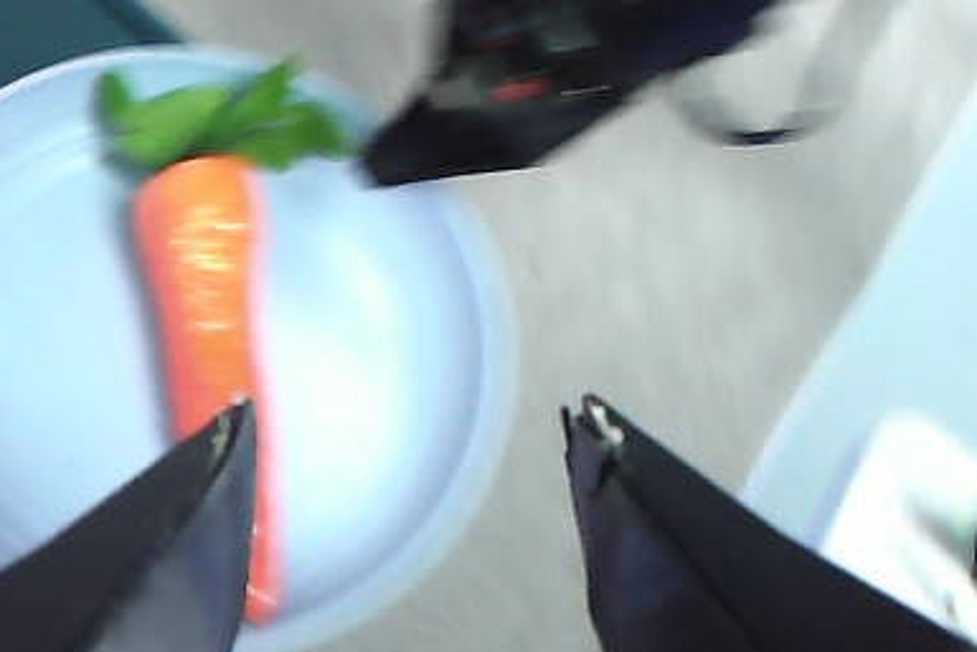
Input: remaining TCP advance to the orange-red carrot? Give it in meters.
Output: The orange-red carrot: 0.263 m.
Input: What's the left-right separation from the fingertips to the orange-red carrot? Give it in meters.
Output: Best guess: 0.077 m left.
